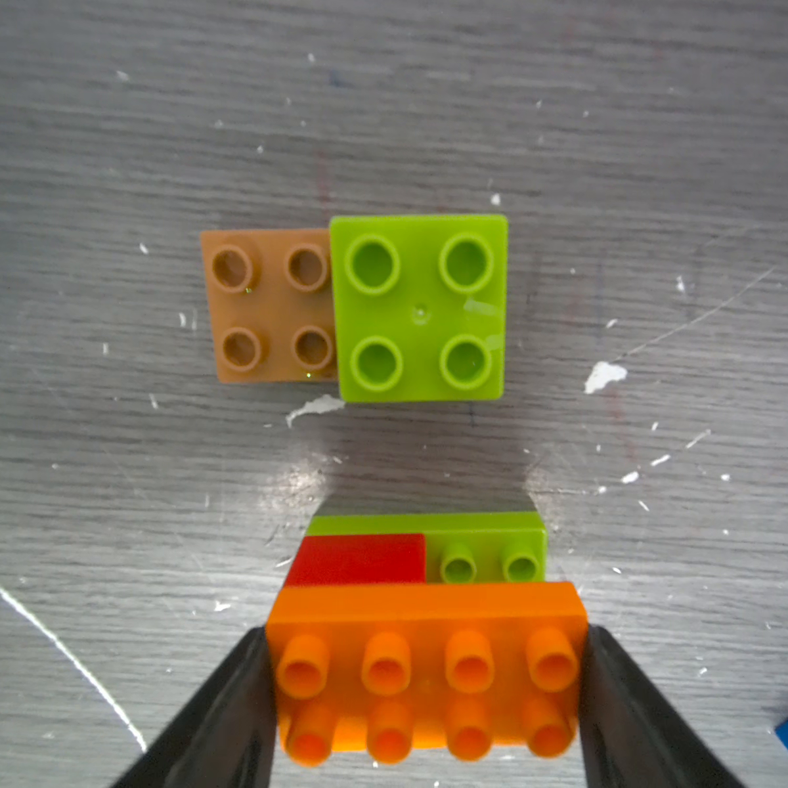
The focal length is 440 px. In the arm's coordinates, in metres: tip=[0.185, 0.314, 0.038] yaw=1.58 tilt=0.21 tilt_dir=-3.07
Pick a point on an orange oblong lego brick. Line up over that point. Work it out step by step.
Orange oblong lego brick: pixel (434, 666)
Going straight down, the gripper lands at: (445, 647)
Offset right in the picture ≈ -0.002 m
Offset up in the picture ≈ 0.003 m
Picture right, in the arm's axes = (cos(yaw), sin(yaw)) = (cos(1.58), sin(1.58)) = (-0.009, 1.000)
Picture up, in the arm's axes = (-sin(yaw), cos(yaw)) = (-1.000, -0.009)
Move = offset right · picture right + offset up · picture up = -0.002 · (-0.009, 1.000) + 0.003 · (-1.000, -0.009) = (-0.003, -0.002) m
New position = tip + move = (0.185, 0.314) + (-0.003, -0.002) = (0.182, 0.312) m
Length of the move = √((-0.003)² + (-0.002)²) = 0.004 m
Lined up already (within 0.02 m)? 0.004 < 0.02, so yes
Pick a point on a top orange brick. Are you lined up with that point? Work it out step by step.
Top orange brick: pixel (268, 269)
Going straight down, the gripper lands at: (445, 647)
Offset right in the picture ≈ -0.038 m
Offset up in the picture ≈ 0.073 m
Picture right, in the arm's axes = (cos(yaw), sin(yaw)) = (cos(1.58), sin(1.58)) = (-0.009, 1.000)
Picture up, in the arm's axes = (-sin(yaw), cos(yaw)) = (-1.000, -0.009)
Move = offset right · picture right + offset up · picture up = -0.038 · (-0.009, 1.000) + 0.073 · (-1.000, -0.009) = (-0.073, -0.039) m
New position = tip + move = (0.185, 0.314) + (-0.073, -0.039) = (0.112, 0.275) m
Length of the move = √((-0.073)² + (-0.039)²) = 0.083 m
Lined up (within 0.02 m)? 0.083 ≥ 0.02, so no
